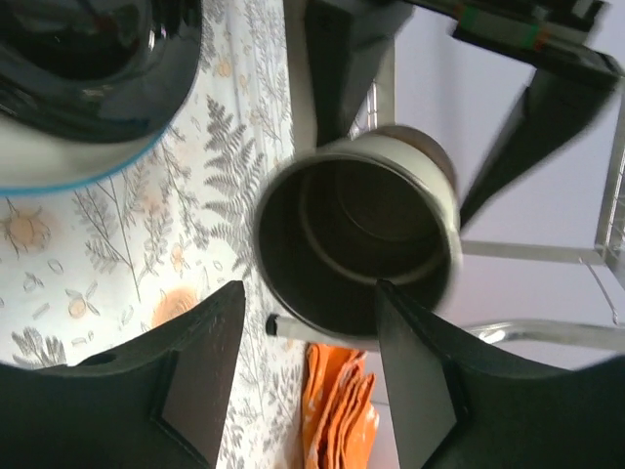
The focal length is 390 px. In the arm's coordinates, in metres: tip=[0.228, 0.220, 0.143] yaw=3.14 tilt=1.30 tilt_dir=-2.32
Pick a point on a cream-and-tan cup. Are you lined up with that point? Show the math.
Cream-and-tan cup: at (361, 210)
Going straight down, the gripper lands at: (80, 267)
Error right in the picture ≈ 0.054 m
Error up in the picture ≈ 0.029 m
Picture right, in the arm's axes = (cos(yaw), sin(yaw)) = (cos(3.14), sin(3.14)) = (-1.000, 0.002)
Picture up, in the arm's axes = (-sin(yaw), cos(yaw)) = (-0.002, -1.000)
Move = error right · picture right + error up · picture up = 0.054 · (-1.000, 0.002) + 0.029 · (-0.002, -1.000) = (-0.054, -0.029) m
New position = tip + move = (0.228, 0.220) + (-0.054, -0.029) = (0.174, 0.191) m
Distance to move = √((-0.054)² + (-0.029)²) = 0.061 m
Lined up (within 0.02 m)? 0.061 ≥ 0.02, so no
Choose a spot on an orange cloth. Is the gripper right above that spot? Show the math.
Orange cloth: at (339, 422)
Going straight down, the gripper lands at: (80, 267)
Error right in the picture ≈ 0.298 m
Error up in the picture ≈ -0.239 m
Picture right, in the arm's axes = (cos(yaw), sin(yaw)) = (cos(3.14), sin(3.14)) = (-1.000, 0.002)
Picture up, in the arm's axes = (-sin(yaw), cos(yaw)) = (-0.002, -1.000)
Move = error right · picture right + error up · picture up = 0.298 · (-1.000, 0.002) + (-0.239) · (-0.002, -1.000) = (-0.298, 0.240) m
New position = tip + move = (0.228, 0.220) + (-0.298, 0.240) = (-0.070, 0.460) m
Distance to move = √((-0.298)² + 0.240²) = 0.383 m
Lined up (within 0.02 m)? 0.383 ≥ 0.02, so no
